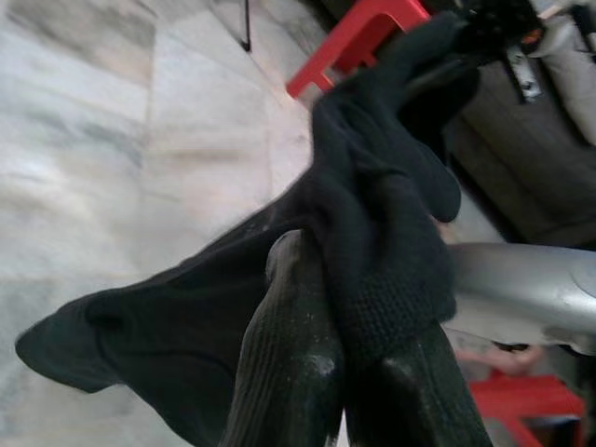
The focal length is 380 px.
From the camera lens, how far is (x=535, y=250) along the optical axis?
1.190 ft

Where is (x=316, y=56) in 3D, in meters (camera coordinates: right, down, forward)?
(0.047, -0.498, 1.123)

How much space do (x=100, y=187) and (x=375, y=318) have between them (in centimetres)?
83.2

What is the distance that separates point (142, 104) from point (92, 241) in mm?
372

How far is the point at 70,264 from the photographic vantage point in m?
0.682

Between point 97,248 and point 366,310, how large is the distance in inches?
30.29

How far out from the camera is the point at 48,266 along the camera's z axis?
2.174 feet

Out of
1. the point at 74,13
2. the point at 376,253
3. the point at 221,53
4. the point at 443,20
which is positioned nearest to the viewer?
the point at 376,253

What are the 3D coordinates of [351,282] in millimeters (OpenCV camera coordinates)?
(9, 10, 63)

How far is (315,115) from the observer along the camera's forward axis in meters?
0.145

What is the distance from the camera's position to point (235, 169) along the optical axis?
38.18 inches

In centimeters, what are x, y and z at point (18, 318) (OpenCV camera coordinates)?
(-46.0, 15.6, 61.0)

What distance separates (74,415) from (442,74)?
2.275ft

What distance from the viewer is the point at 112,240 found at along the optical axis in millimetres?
737

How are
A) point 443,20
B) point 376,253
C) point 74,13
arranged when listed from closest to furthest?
point 376,253 → point 443,20 → point 74,13

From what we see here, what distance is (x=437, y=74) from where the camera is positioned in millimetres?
232

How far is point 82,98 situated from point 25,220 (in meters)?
0.317

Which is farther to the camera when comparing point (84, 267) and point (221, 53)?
point (221, 53)

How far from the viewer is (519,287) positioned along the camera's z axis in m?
0.338

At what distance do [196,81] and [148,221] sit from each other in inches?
17.86

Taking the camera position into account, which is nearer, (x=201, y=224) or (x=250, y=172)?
(x=201, y=224)

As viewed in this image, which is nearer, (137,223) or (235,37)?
(137,223)

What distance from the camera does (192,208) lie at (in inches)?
33.83
